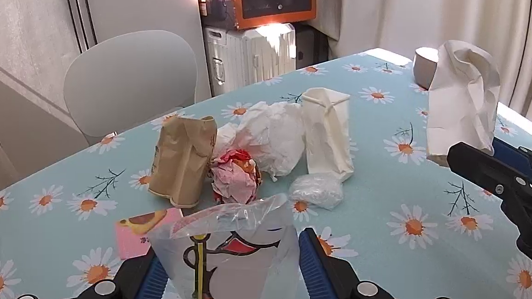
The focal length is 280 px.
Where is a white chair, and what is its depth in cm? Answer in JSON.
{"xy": [130, 80], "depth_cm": 73.5}
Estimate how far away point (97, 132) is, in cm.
73.4
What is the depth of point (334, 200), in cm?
25.8
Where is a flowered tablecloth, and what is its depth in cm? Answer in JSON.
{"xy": [396, 278], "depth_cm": 19.5}
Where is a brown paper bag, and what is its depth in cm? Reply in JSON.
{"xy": [183, 163], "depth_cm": 25.3}
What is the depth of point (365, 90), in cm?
46.3
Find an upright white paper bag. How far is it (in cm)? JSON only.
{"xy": [327, 135], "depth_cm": 26.9}
